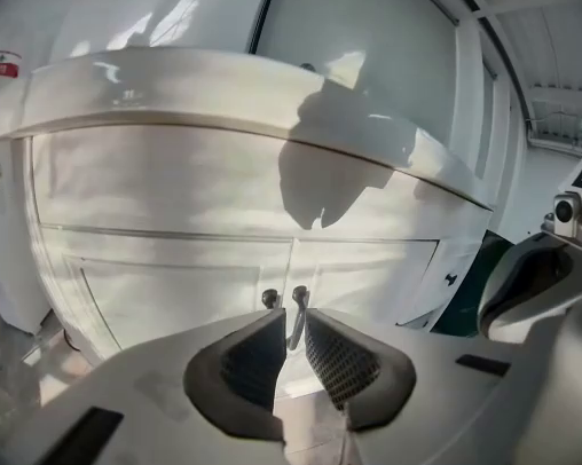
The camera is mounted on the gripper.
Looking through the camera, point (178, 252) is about 5.8 inches away.
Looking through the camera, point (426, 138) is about 5.7 inches away.
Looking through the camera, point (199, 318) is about 7.3 inches away.
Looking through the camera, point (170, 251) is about 5.6 inches away.
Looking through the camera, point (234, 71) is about 3.1 inches away.
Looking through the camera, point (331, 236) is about 7.4 inches away.
